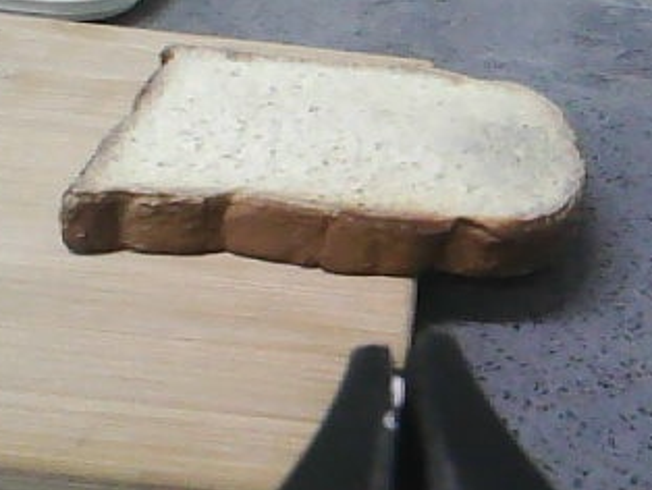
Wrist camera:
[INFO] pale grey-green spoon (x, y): Not visible.
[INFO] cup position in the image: Not in view.
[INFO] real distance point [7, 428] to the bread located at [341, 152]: 5 in.
